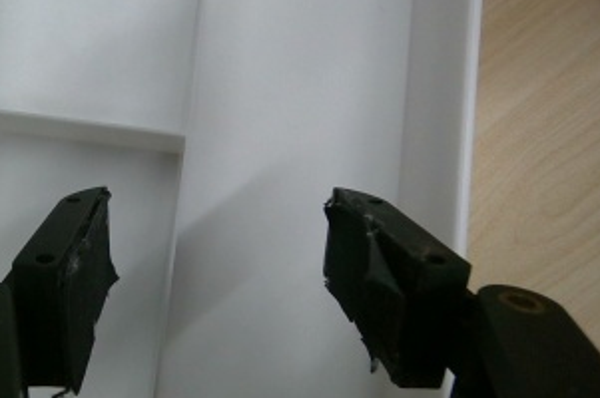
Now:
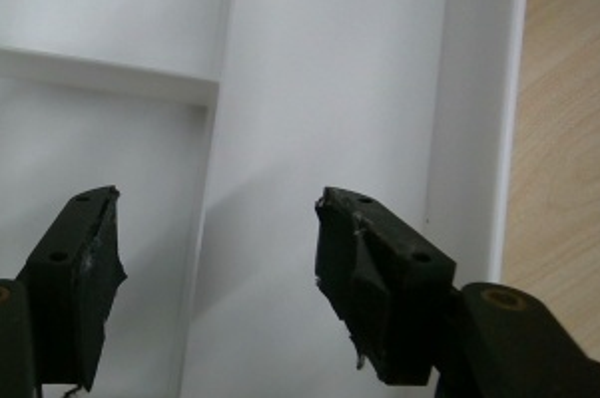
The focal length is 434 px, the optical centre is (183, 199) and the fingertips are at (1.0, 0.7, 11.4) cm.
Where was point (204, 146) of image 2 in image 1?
[175, 186]
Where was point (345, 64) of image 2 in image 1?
[313, 102]
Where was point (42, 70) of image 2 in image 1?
[17, 127]
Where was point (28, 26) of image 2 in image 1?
[5, 84]
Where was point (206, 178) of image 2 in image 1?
[177, 208]
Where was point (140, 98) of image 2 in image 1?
[114, 147]
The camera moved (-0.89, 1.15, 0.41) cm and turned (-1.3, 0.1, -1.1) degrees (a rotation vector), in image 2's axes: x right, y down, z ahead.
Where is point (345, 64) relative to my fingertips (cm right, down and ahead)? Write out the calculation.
Same point in image 1: (313, 102)
Lens distortion: small
Corrected for the turn = (313, 102) rotated by (1.3, -0.1, 1.1) degrees = (315, 94)
Parallax in x = 315 − 345 = -30 px
Pixels from centre = 315 − 183 = 132 px
Depth = (focal length × move right − pixels from centre × move ahead) / parallax = (434 × (-0.89) − 132 × 0.41) / (-30) = (-386.26 − 54.12) / (-30) = -440.38 / (-30) = 14.7 cm
Right of the camera = (x − centre x) × depth / focal length = (345 − 183) × 14.7 / 434 = 5.5 cm
Down from the camera = (y − centre y) × depth / focal length = (64 − 199) × 14.7 / 434 = -4.6 cm
Offset = (right, down, depth) − fingertips = (5.5, -4.6, 14.7) − (1.0, 0.7, 11.4) = (4.5, -5.3, 3.3) cm
Between the fingers? no
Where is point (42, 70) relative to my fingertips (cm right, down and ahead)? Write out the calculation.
Same point in image 1: (17, 127)
Lens distortion: small
Corrected for the turn = (17, 127) rotated by (1.3, -0.1, 1.1) degrees = (17, 114)
Parallax in y = 114 − 70 = 44 px
Pixels from centre = 114 − 199 = -85 px
Depth = (focal length × move down − pixels from centre × move ahead) / parallax = (434 × 1.15 − (-85) × 0.41) / 44 = (499.1 − (-34.85)) / 44 = 533.95 / 44 = 12.1 cm
Right of the camera = (x − centre x) × depth / focal length = (42 − 183) × 12.1 / 434 = -3.9 cm
Down from the camera = (y − centre y) × depth / focal length = (70 − 199) × 12.1 / 434 = -3.6 cm
Offset = (right, down, depth) − fingertips = (-3.9, -3.6, 12.1) − (1.0, 0.7, 11.4) = (-4.9, -4.3, 0.7) cm
Between the fingers? no
